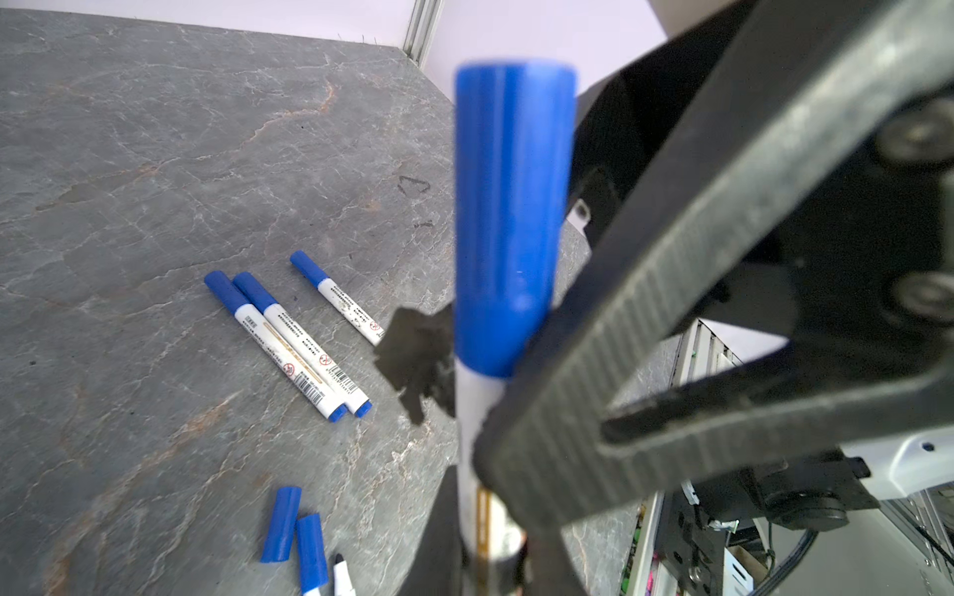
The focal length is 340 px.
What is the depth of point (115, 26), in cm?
33.9
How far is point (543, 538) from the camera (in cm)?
6.6
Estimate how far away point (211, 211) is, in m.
0.28
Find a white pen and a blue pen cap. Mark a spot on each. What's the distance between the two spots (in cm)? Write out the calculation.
White pen: pixel (326, 400), depth ≈ 23.3 cm
Blue pen cap: pixel (515, 98), depth ≈ 3.8 cm
Difference in the image plane ≈ 14.4 cm
Depth difference = 23.3 - 3.8 = 19.5 cm
Distance = sqrt(difference in the image plane^2 + depth difference^2) = sqrt(14.4^2 + 19.5^2) = 24.2 cm
